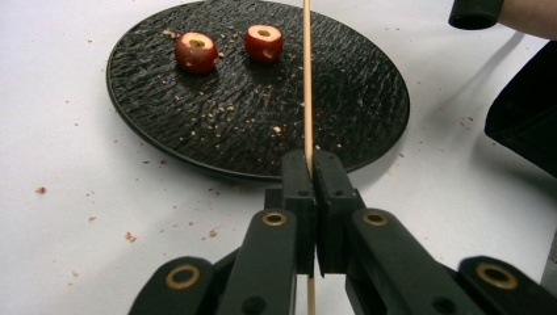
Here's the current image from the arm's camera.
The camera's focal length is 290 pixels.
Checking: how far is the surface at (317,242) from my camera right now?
Close to 0.085 metres.
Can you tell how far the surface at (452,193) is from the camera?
0.181 metres from the camera.
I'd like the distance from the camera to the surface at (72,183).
About 0.149 metres.
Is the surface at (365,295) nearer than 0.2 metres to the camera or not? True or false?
true
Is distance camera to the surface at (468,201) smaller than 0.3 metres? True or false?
true
